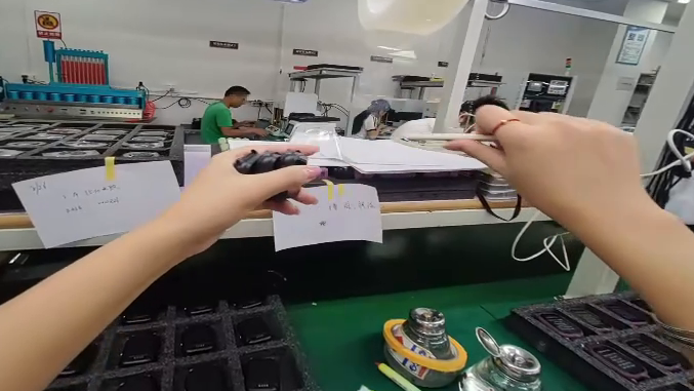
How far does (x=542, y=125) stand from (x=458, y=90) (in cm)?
71.7

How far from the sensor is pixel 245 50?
9.318 feet

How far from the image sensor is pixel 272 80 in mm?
3060

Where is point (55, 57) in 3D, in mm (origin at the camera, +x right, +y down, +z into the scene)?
(-2421, -1497, 2161)

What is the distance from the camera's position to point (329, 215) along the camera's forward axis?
0.418 metres

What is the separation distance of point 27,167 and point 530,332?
709mm

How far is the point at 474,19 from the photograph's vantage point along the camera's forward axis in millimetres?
784

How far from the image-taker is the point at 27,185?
0.258m

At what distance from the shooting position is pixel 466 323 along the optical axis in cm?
60.6

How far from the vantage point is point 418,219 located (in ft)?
1.684

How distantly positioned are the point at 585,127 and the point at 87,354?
554mm

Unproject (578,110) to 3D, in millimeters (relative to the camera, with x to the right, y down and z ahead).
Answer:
(2957, -1488, 4626)

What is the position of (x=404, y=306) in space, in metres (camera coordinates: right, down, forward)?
(0.091, 0.242, 0.641)

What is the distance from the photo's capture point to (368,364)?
513 mm

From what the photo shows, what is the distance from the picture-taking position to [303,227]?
0.409 m
